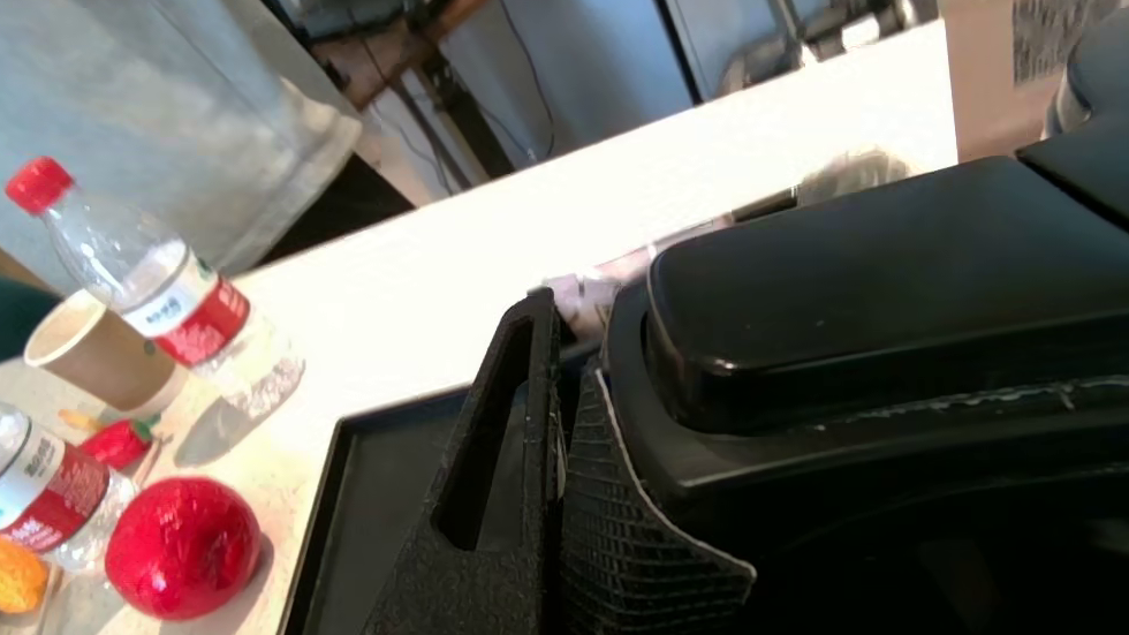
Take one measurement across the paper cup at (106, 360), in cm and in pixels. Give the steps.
Actual size: about 11.8 cm
Endpoints: (44, 320), (173, 403)
Apparent size = sqrt((173 - 44)^2 + (403 - 320)^2) = 153 px
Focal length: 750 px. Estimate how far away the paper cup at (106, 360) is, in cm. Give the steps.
Distance = focal length * actual size / apparent size = 750 * 11.8 / 153 = 57.8 cm
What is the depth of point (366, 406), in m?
0.497
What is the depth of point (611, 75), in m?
1.729
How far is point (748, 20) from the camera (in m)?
1.623
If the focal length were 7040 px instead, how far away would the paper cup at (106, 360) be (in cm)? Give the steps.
Distance = focal length * actual size / apparent size = 7040 * 11.8 / 153 = 543.0 cm
